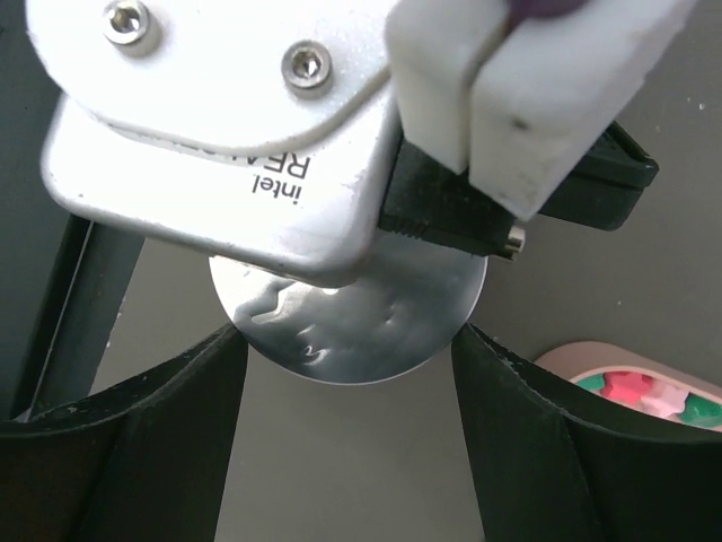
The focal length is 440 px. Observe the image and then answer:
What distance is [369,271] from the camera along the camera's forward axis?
13.4 centimetres

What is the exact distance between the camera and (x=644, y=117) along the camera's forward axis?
8.31 inches

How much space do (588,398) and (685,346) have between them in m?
0.184

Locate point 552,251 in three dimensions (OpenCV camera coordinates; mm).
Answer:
(98, -12, 225)

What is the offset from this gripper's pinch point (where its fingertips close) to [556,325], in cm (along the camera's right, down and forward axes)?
(10.7, 0.7, 8.3)

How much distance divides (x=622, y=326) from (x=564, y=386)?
0.161 meters

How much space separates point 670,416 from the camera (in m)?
0.223

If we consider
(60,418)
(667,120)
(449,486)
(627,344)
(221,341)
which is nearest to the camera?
(60,418)

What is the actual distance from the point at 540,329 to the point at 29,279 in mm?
282

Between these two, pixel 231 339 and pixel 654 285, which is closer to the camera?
pixel 231 339

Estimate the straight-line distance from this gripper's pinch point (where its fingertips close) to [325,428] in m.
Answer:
0.123

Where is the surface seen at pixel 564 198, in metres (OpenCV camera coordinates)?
(0.048, -0.018, 0.103)

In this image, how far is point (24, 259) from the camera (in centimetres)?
24.2

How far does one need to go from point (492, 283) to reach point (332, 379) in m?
0.123

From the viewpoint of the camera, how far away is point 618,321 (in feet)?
0.753

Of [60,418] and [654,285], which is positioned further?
[654,285]

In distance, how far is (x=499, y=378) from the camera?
0.103 metres

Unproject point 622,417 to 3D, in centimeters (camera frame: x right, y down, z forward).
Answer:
(4.9, 2.7, 8.2)

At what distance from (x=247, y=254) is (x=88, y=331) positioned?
253 millimetres

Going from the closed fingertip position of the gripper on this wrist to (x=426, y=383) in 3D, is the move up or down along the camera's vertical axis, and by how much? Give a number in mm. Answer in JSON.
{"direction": "down", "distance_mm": 39}

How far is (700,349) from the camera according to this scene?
229 millimetres

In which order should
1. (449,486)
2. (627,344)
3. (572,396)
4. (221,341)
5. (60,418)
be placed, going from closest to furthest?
(60,418) < (572,396) < (221,341) < (627,344) < (449,486)

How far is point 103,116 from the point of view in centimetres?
6.1

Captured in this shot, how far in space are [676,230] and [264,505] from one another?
0.894 feet

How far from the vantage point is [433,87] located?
46 mm

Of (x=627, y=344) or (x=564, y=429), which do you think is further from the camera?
(x=627, y=344)

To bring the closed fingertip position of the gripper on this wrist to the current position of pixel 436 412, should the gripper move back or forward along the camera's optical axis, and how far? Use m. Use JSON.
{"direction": "forward", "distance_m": 0.096}
